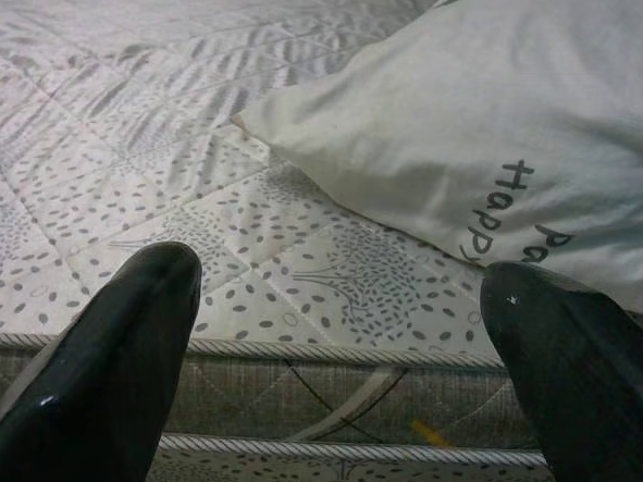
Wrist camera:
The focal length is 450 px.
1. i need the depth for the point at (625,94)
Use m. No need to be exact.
0.25 m
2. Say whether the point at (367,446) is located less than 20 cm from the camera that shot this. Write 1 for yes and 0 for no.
0
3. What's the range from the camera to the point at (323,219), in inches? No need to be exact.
15 in
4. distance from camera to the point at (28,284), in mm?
307 mm
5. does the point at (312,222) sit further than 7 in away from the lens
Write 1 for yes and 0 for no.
1
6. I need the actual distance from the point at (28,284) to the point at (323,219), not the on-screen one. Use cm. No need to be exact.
22 cm
